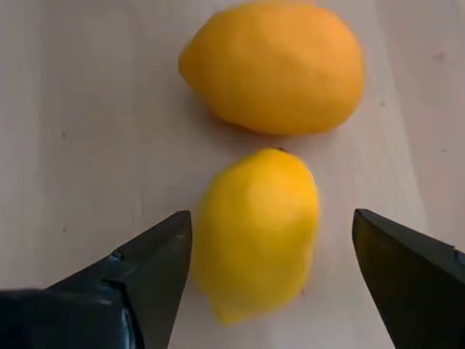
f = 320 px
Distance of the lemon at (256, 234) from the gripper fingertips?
5mm
